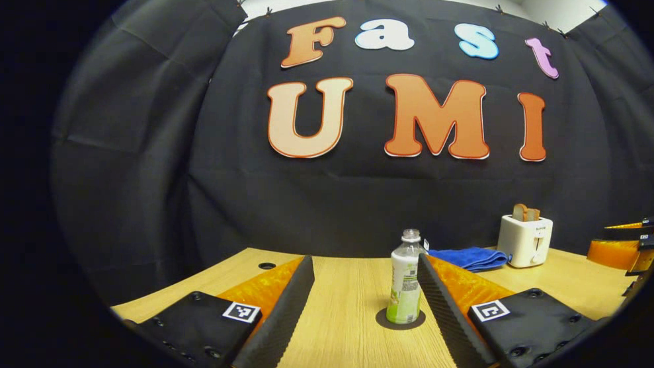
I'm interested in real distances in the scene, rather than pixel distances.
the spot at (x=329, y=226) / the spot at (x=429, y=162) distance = 0.395 metres
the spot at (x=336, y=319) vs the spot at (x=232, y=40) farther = the spot at (x=232, y=40)
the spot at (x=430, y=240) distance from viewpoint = 0.627 metres
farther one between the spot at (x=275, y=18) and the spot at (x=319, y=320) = the spot at (x=275, y=18)
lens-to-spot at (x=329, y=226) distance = 0.684 metres
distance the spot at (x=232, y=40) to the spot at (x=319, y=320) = 1.384 metres
